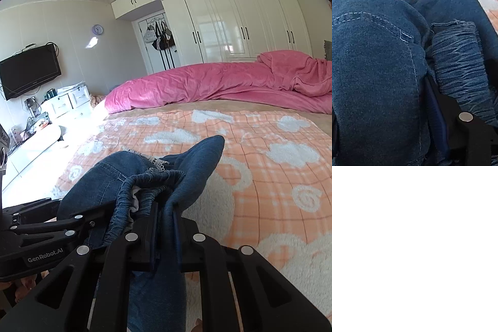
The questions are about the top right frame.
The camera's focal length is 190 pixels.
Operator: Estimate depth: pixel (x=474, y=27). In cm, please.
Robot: Approximately 14.5cm.
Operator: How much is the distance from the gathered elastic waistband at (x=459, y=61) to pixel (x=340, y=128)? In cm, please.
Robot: Around 9.1cm.
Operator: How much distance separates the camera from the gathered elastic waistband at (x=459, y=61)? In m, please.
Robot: Looks like 0.133m.
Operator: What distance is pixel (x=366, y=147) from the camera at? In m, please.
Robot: 0.088m.
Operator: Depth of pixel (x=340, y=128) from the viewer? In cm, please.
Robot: About 8.4cm.
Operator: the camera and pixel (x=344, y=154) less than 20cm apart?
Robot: Yep
